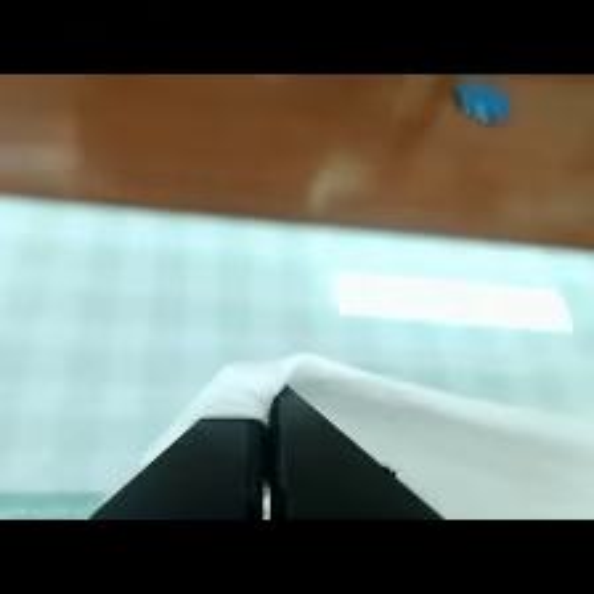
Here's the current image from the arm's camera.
Of point (33, 107) and point (539, 401), which sits deeper in the scene?
A) point (539, 401) B) point (33, 107)
Answer:
B)
Of point (120, 361) and point (94, 160), which sits deeper in the scene?
A) point (120, 361) B) point (94, 160)
Answer:
B)
Not the pixel distance, the real one: how far is point (120, 361) from point (30, 200)?
A) 26.5 cm B) 39.6 cm C) 59.1 cm
Answer:
A)
Let me know the depth of point (269, 300).
A) 140.6 cm B) 78.1 cm
Answer:
B)
What's the camera depth reading for point (149, 269)?
A) 149.1 cm B) 287.4 cm C) 554.0 cm D) 77.3 cm
Answer:
D)
Could you estimate how far point (30, 200) is from the camera?
A) 80.2 cm B) 131.3 cm
Answer:
A)
